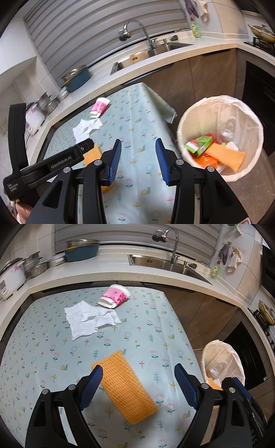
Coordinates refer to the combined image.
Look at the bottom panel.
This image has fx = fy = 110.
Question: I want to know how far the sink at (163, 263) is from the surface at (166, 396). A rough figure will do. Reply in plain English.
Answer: 0.95 metres

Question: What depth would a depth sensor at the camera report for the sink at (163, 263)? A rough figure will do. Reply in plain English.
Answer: Maybe 0.74 metres.

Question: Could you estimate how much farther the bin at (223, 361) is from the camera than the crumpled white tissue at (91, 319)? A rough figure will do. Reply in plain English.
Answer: 0.07 metres farther.

